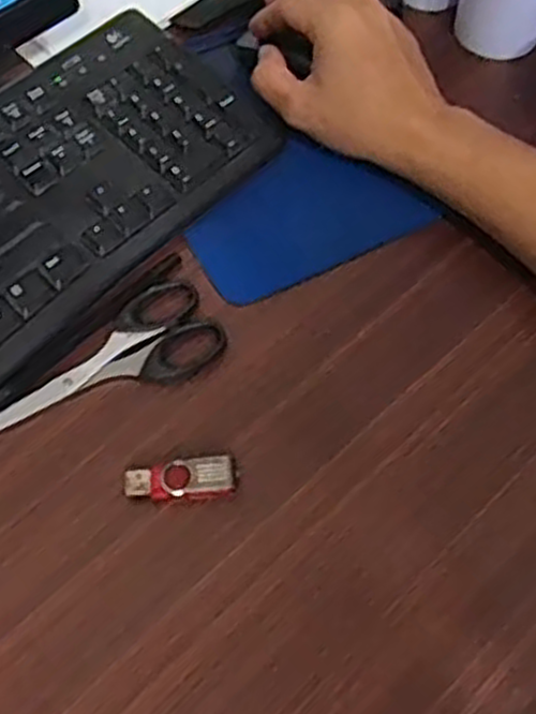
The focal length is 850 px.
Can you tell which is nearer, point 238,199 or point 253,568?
point 253,568

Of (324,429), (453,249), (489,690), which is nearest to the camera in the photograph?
(489,690)

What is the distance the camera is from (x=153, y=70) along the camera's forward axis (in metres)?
0.533

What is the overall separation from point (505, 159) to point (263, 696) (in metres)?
0.304

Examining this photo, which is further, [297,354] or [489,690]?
[297,354]

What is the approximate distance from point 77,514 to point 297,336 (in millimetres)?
151

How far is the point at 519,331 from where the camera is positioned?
485 millimetres

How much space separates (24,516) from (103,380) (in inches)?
3.09

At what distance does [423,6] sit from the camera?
610 millimetres

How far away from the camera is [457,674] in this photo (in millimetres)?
390

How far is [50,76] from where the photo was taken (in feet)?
1.737

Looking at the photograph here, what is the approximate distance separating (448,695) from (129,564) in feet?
0.515

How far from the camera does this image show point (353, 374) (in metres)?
0.473

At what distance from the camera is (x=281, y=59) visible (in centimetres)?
52.2

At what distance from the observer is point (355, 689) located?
391 millimetres

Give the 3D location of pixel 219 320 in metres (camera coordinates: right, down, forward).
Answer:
(-0.027, -0.022, 0.483)

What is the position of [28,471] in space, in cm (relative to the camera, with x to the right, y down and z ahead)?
(-12.0, 5.6, 43.8)

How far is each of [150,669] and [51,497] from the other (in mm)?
95

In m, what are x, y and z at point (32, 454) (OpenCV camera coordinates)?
(-0.119, 0.048, 0.442)

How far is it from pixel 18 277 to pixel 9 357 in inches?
1.79

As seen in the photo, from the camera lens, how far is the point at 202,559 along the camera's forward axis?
0.419 meters

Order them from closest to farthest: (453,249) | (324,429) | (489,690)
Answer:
(489,690) → (324,429) → (453,249)
